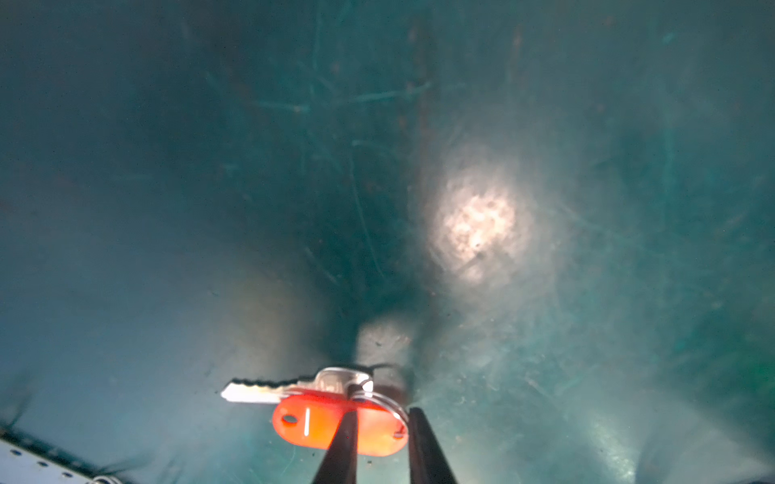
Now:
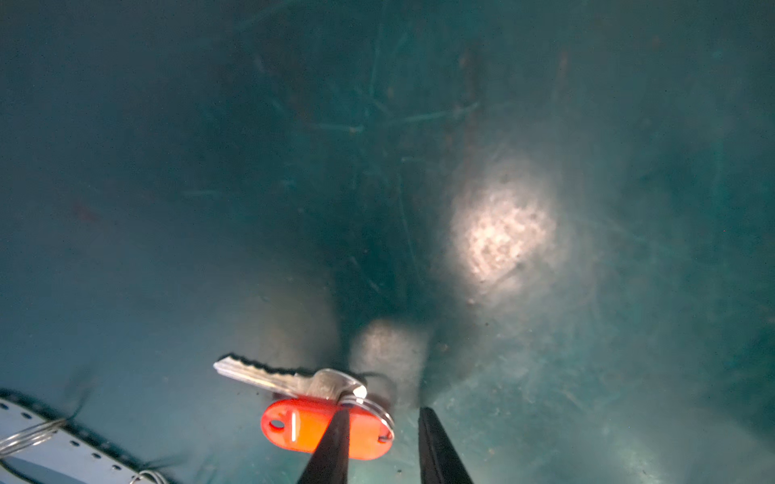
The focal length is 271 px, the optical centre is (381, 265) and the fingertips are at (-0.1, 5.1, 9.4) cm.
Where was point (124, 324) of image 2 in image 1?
[59, 324]
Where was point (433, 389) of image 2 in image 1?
[398, 381]
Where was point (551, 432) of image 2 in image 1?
[515, 417]
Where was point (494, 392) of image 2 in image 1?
[459, 382]
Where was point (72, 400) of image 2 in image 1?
[10, 406]
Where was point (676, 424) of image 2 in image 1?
[630, 405]
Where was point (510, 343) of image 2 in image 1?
[472, 333]
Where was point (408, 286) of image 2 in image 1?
[367, 277]
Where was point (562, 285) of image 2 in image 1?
[522, 275]
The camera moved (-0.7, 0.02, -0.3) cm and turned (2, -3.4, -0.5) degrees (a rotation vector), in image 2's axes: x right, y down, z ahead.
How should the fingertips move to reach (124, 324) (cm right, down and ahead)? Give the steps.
In image 1: (59, 324)
Lens distortion: small
Without the rotation = (59, 324) rotated by (-2, 3.4, 0.5) degrees = (93, 327)
Parallax in x = 93 - 124 = -31 px
Pixels from centre = 93 - 381 = -288 px
Depth = (focal length · move right - pixels from centre · move ahead) / parallax = (271 · (-0.7) - (-288) · (-0.3)) / (-31) = (-189.7 - 86.4) / (-31) = -276.1 / (-31) = 8.9 cm
Right of the camera ≈ -8.5 cm
Down from the camera ≈ 1.8 cm
Offset = (right, down, depth) - fingertips = (-8.5, 1.8, 8.9) - (-0.1, 5.1, 9.4) = (-8.4, -3.3, -0.5) cm
If I closed now, would that point be between the fingertips? no
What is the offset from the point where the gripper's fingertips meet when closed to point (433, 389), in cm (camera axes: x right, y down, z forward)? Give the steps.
In image 1: (398, 381)
Lens distortion: small
Without the rotation = (398, 381) rotated by (-2, 3.4, 0.5) degrees = (414, 393)
Parallax in x = 414 - 433 = -19 px
Pixels from centre = 414 - 381 = 33 px
Depth = (focal length · move right - pixels from centre · move ahead) / parallax = (271 · (-0.7) - 33 · (-0.3)) / (-19) = (-189.7 - (-9.9)) / (-19) = -179.8 / (-19) = 9.5 cm
Right of the camera ≈ 1.8 cm
Down from the camera ≈ 4.0 cm
Offset = (right, down, depth) - fingertips = (1.8, 4.0, 9.5) - (-0.1, 5.1, 9.4) = (1.9, -1.1, 0.1) cm
If I closed now, would that point be between the fingertips? maybe
